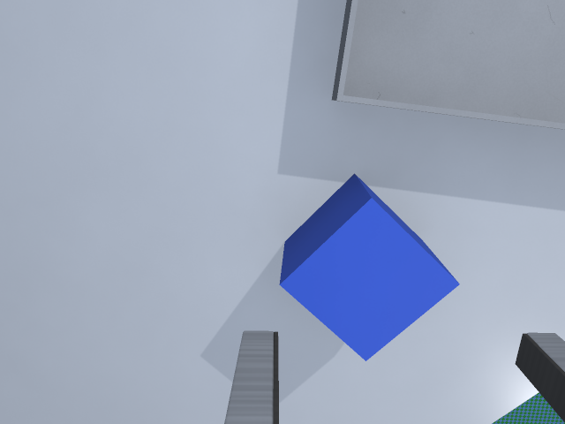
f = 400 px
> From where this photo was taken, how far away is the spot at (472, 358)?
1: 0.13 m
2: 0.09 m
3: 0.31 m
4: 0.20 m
4
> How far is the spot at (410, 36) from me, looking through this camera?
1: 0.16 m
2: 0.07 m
1
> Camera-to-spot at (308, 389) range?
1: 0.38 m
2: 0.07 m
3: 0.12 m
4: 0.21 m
4
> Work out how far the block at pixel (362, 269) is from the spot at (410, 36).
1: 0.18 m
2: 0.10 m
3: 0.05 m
2
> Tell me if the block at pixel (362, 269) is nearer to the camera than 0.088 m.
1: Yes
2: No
2
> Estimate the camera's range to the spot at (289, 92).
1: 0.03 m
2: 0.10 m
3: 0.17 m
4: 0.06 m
3
